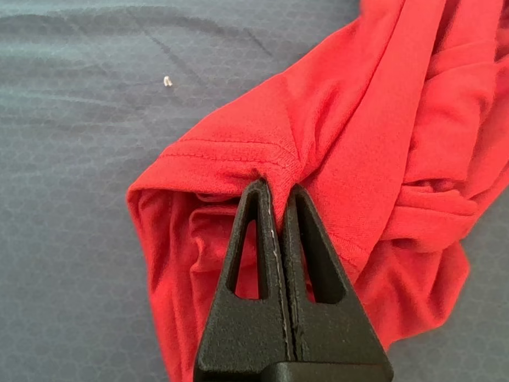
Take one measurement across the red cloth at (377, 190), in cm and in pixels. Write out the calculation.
True span ~ 14.9 cm
Edges: (344, 27), (408, 336)
Apparent span = sqrt((408 - 344)**2 + (336 - 27)**2) = 316 px
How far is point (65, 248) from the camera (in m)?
0.18
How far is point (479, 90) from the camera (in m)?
0.15
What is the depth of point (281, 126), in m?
0.14
